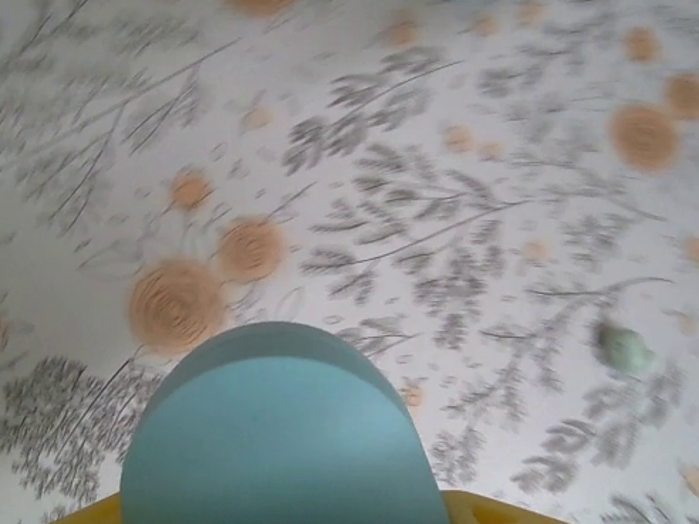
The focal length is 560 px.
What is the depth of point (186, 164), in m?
0.252
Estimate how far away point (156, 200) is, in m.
0.247
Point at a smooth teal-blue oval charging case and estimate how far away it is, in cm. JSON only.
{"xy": [286, 519], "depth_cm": 6.7}
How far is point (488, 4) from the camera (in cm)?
29.3
